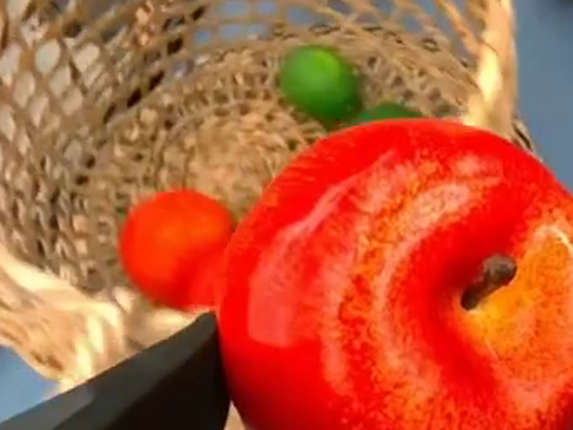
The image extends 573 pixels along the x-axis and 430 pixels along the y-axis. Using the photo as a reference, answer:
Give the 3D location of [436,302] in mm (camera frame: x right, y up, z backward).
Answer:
(24, -14, -83)

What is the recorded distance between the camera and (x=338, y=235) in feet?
0.272

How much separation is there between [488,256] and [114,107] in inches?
15.97

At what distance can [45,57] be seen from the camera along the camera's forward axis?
1.296 ft

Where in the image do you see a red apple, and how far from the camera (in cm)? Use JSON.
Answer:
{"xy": [420, 323], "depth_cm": 8.1}

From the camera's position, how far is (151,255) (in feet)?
1.161

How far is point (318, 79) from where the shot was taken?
15.14 inches

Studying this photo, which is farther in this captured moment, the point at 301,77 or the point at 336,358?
the point at 301,77

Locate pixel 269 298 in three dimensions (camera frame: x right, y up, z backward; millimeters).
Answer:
(-2, -13, -85)

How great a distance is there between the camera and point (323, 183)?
88 mm

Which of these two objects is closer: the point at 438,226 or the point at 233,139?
the point at 438,226

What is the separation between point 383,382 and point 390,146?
38 millimetres

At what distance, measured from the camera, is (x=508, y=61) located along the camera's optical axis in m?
0.187

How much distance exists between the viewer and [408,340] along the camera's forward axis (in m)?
0.080

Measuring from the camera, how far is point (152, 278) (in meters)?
0.354

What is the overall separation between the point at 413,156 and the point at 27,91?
35.6cm

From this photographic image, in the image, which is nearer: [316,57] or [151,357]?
[151,357]
